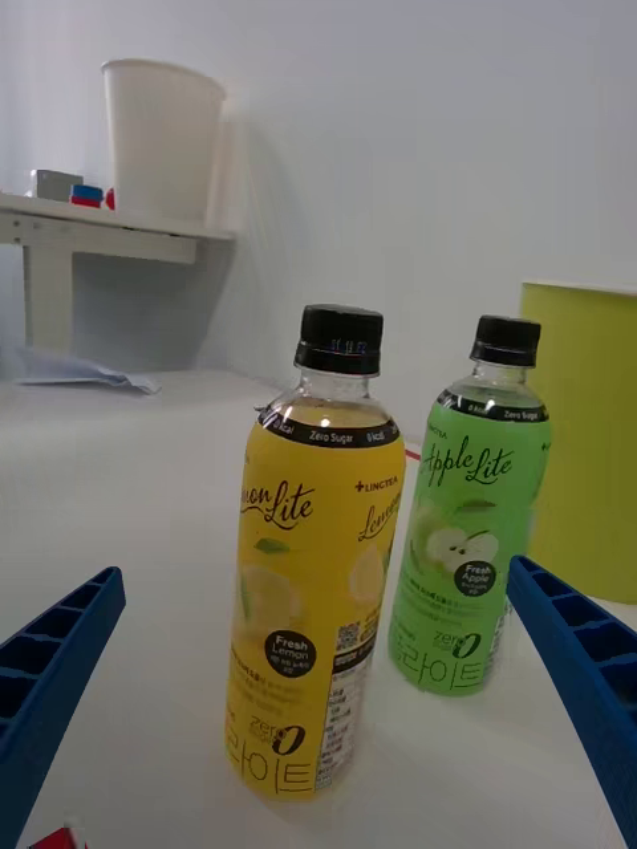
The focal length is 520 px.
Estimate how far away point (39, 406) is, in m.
0.698
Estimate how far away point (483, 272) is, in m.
0.620
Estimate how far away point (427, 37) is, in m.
0.645
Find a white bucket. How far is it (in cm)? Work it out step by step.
Pixel: (159, 139)
Edges: (108, 135), (218, 147)
Size in pixels = √((218 - 108)² + (147 - 135)²) = 111 px
True size ≈ 18.9 cm
Depth = focal length × true size / size in pixels = 520 × 18.9 / 111 = 88.5 cm
